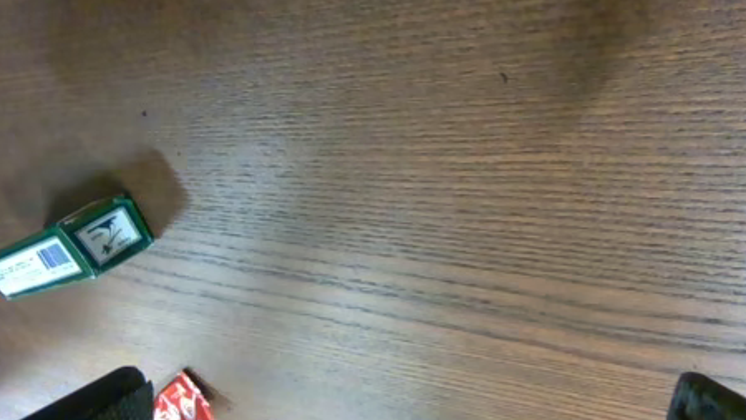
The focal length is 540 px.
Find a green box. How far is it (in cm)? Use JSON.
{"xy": [101, 234], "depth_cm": 22.6}
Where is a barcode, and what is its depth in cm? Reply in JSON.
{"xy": [53, 254], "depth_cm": 22.5}
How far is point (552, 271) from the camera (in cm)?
15.6
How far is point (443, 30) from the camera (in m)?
0.136
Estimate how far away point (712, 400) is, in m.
0.082
